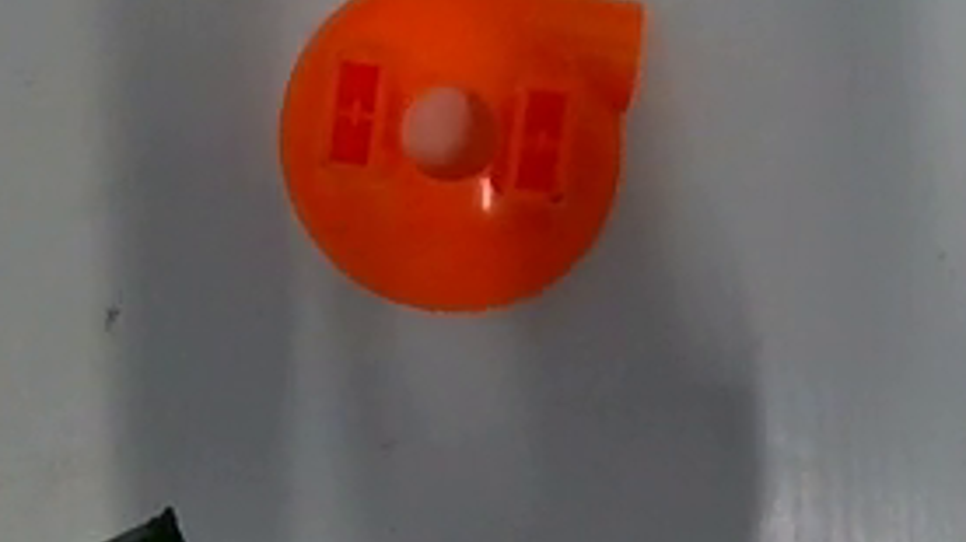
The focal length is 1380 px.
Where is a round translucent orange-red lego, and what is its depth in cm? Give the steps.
Position in the image: (467, 215)
Edges: (286, 112), (617, 170)
Apparent span = sqrt((617 - 286)^2 + (170 - 112)^2) = 336 px
Physical span ≈ 4.5 cm
Depth = focal length * physical span / apparent span = 1380 * 4.5 / 336 = 18.5 cm
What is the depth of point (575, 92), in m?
0.180
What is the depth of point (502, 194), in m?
0.181
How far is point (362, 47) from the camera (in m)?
0.179
